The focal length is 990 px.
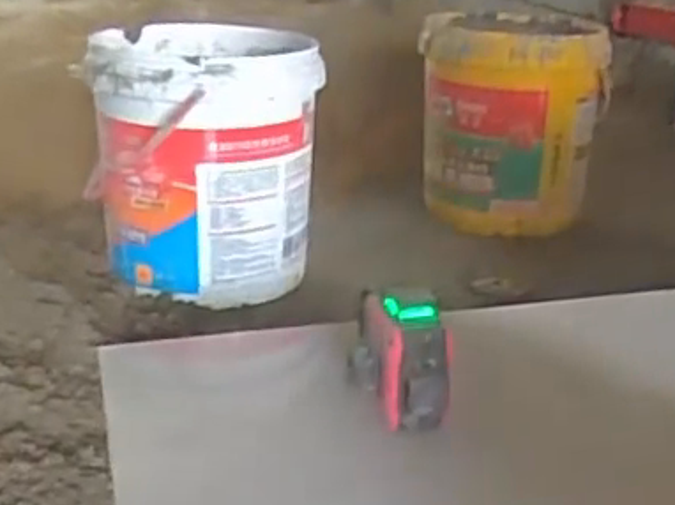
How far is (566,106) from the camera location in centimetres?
157.9

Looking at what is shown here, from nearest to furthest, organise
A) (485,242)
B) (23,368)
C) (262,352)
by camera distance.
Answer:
(23,368), (262,352), (485,242)

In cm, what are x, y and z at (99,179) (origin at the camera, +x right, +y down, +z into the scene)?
(-31.2, -9.7, 131.9)

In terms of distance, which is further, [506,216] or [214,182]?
[506,216]

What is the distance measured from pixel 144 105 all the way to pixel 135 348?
355 mm

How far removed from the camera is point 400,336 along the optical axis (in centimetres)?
84.2

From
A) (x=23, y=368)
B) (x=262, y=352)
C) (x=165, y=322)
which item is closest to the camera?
(x=23, y=368)

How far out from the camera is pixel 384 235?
5.525ft

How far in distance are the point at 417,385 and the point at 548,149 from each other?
0.821m

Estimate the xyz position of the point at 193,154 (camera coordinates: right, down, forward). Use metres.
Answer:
(-0.182, -0.125, 1.267)

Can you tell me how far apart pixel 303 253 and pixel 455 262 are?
28.6cm

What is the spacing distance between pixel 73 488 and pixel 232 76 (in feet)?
1.961

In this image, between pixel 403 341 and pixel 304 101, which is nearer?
pixel 403 341

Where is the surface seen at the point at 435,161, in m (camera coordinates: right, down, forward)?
(0.178, -0.166, 1.790)

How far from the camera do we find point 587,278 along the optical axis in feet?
5.191

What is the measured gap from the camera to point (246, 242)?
135.2 centimetres

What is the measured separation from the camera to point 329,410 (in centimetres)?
108.6

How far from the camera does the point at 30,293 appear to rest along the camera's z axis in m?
1.068

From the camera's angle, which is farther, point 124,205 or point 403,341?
point 124,205

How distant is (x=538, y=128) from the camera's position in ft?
5.245

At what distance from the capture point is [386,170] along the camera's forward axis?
197.5 centimetres

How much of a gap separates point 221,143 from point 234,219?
104 mm

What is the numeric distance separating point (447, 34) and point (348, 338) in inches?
28.88
